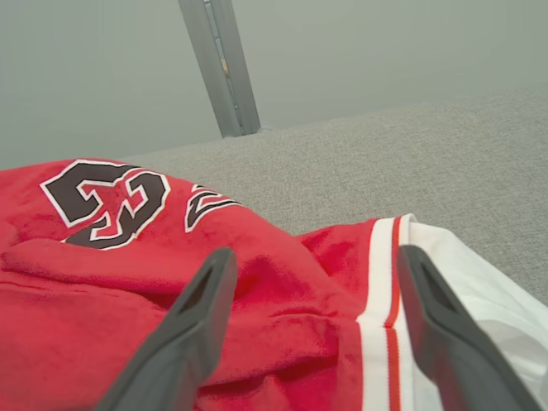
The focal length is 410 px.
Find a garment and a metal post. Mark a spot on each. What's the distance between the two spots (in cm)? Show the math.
Garment: at (21, 327), depth ≈ 17.5 cm
Metal post: at (212, 30), depth ≈ 63.3 cm
Gap in the image plane ≈ 35.3 cm
Depth gap = 63.3 − 17.5 = 45.8 cm
Distance = √(gap in the image plane² + depth gap²) = √(35.3² + 45.8²) = 57.8 cm
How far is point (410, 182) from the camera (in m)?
0.286
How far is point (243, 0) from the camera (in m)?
0.613
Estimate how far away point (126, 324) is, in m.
0.173
